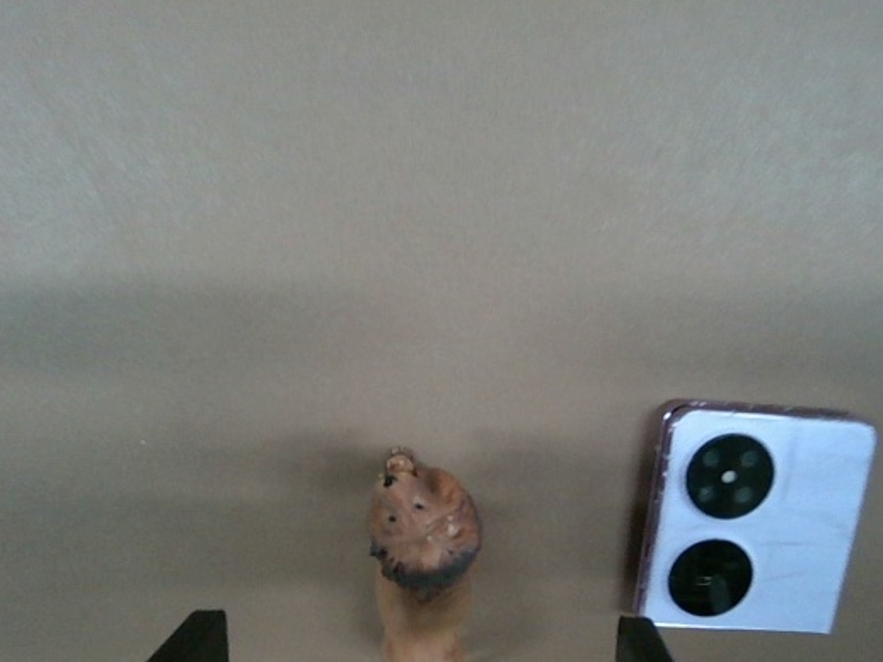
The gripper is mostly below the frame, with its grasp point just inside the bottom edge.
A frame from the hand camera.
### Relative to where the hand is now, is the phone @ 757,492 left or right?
right

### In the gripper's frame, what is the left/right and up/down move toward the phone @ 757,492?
11.5 centimeters to the right, 2.5 centimeters up

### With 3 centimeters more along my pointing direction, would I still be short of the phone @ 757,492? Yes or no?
Yes

